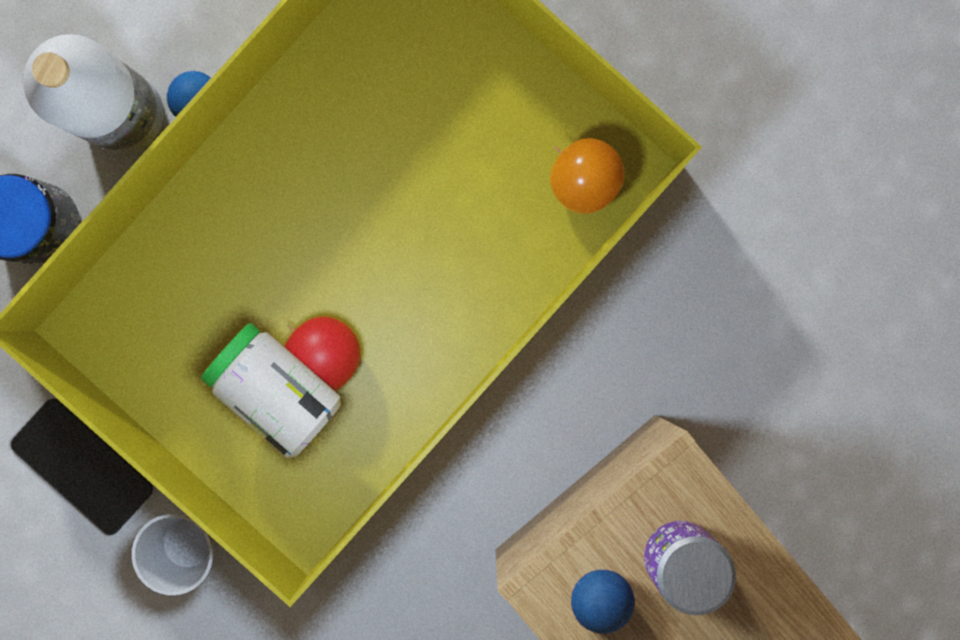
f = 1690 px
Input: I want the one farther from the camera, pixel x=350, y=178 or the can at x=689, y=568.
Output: Pixel x=350, y=178
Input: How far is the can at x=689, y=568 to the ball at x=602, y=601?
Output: 0.10 m
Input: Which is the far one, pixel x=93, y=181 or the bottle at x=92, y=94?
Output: Pixel x=93, y=181
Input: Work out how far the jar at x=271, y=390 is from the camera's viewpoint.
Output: 1.67 m
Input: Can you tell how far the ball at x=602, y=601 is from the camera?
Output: 1.48 m
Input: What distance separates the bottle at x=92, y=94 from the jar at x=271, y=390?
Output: 0.33 m
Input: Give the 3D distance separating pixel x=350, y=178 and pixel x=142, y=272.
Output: 0.24 m
